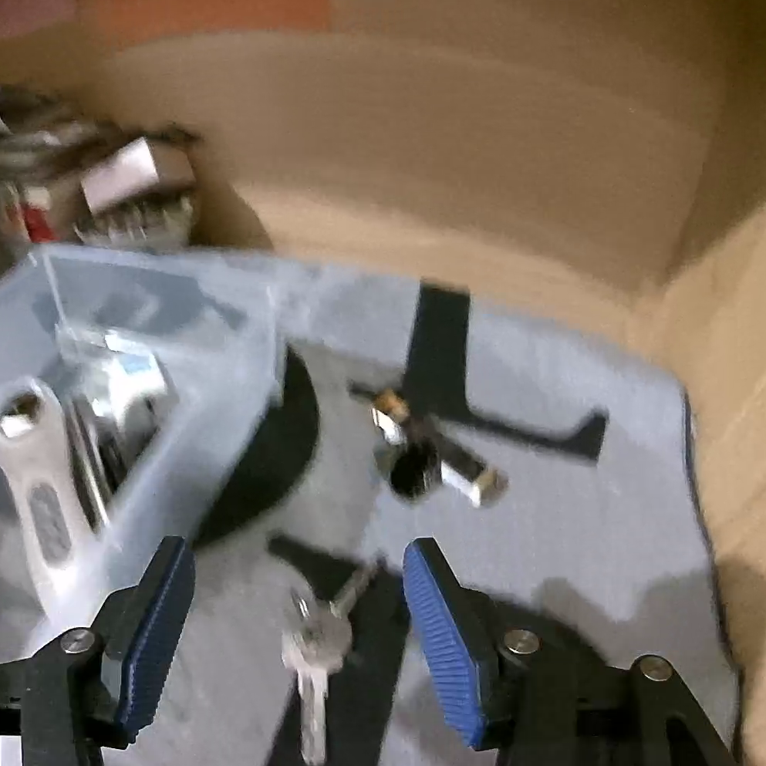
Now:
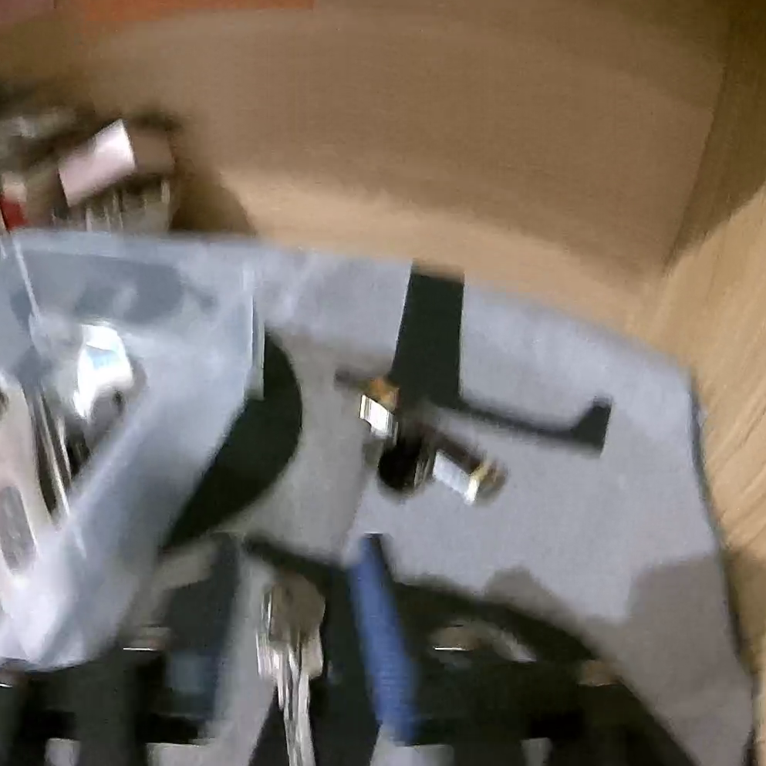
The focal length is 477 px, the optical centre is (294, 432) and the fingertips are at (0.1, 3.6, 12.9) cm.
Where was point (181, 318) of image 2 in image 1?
[202, 329]
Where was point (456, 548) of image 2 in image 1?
[463, 548]
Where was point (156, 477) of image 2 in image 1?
[186, 480]
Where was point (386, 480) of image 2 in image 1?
[397, 486]
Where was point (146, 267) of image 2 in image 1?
[169, 279]
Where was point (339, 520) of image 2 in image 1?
[354, 522]
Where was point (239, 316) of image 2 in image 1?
[263, 330]
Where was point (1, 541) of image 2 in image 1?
[39, 538]
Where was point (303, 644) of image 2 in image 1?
[320, 639]
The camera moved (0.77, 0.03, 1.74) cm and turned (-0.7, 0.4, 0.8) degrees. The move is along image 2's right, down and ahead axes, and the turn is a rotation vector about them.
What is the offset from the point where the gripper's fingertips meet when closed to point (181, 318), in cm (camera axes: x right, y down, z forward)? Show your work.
Same point in image 1: (202, 329)
Lens distortion: too large to triangulate
Estimated depth ≈ 23.7 cm
Right of the camera ≈ -5.9 cm
Down from the camera ≈ -5.9 cm
Offset = (right, down, depth) - fingertips = (-5.9, -5.9, 23.7) - (0.1, 3.6, 12.9) = (-6.0, -9.5, 10.8) cm
Between the fingers? no
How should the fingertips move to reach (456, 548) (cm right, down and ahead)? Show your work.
Same point in image 1: (463, 548)
Lens distortion: too large to triangulate
Estimated depth ≈ 19.8 cm
Right of the camera ≈ 7.1 cm
Down from the camera ≈ 5.1 cm
Offset = (right, down, depth) - fingertips = (7.1, 5.1, 19.8) - (0.1, 3.6, 12.9) = (7.0, 1.5, 6.9) cm
Between the fingers? no
